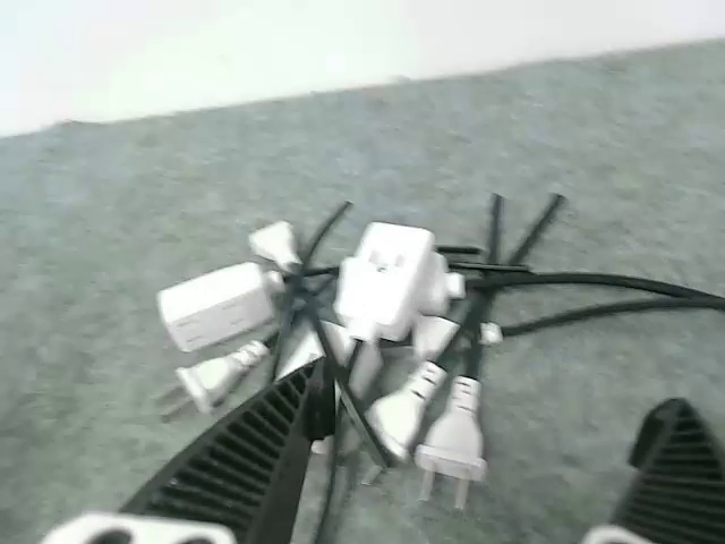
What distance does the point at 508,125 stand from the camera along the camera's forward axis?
1.171 feet

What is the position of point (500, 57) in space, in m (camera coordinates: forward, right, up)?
(0.417, 0.103, 0.175)

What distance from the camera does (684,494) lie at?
8.4 centimetres

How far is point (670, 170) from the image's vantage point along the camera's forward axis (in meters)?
0.296

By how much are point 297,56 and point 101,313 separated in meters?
0.258

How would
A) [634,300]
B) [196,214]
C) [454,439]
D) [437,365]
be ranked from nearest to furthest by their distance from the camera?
[454,439], [437,365], [634,300], [196,214]

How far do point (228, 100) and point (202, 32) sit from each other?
0.187 ft

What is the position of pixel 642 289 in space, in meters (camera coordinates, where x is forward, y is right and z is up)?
(0.236, 0.124, -0.008)

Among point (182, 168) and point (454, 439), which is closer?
point (454, 439)

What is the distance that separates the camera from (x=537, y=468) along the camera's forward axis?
0.193 metres

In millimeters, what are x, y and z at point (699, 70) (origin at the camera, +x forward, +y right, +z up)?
(365, 233, 144)

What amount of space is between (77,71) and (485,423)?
17.67 inches

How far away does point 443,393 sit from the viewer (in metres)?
0.219

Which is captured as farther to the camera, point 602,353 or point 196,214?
point 196,214

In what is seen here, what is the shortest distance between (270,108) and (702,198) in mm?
324

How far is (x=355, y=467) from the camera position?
203 millimetres

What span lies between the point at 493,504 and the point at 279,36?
376 millimetres

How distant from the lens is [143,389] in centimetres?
24.7

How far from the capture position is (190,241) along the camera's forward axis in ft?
1.056

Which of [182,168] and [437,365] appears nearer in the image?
[437,365]

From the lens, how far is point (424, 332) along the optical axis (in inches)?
9.09

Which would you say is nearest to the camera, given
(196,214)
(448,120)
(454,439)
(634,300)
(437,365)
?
(454,439)

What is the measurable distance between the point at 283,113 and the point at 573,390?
0.319m
